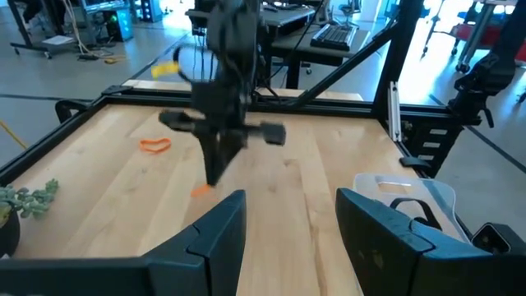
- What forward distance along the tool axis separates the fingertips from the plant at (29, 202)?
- about 0.216 m
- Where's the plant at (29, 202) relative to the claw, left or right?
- left
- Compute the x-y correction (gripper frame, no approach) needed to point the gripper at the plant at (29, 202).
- left by 0.332 m and down by 0.134 m
